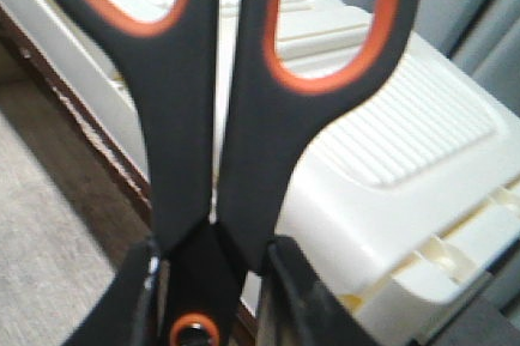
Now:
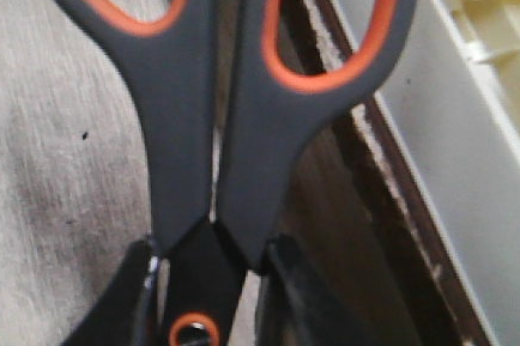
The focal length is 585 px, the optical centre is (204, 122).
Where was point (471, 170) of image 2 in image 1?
hidden
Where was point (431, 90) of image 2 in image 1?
[137, 130]
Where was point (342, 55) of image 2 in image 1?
[99, 129]
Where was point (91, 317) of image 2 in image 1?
on the gripper
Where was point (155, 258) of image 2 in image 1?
on the gripper
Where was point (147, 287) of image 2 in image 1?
on the gripper
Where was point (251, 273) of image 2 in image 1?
on the gripper
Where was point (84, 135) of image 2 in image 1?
out of view
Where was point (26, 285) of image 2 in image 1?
out of view
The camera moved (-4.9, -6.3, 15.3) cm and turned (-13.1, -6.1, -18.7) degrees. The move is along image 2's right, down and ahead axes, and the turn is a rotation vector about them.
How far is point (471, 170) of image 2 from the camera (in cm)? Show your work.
In image 1: hidden, so can't triangulate
Depth ≈ 14.4 cm
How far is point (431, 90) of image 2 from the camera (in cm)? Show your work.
In image 1: (137, 130)
Lens distortion: small
Without the rotation = (137, 130) rotated by (13.1, 6.1, 18.7) degrees = (221, -15)
Disparity in x = 221 - 431 = -210 px
Pixels from centre = 221 - 204 = 17 px
Depth = (focal length · move right - pixels from centre · move ahead) / disparity = (585 · (-4.9) - 17 · 15.3) / (-210) = (-2866.5 - 260.1) / (-210) = -3126.6 / (-210) = 14.9 cm
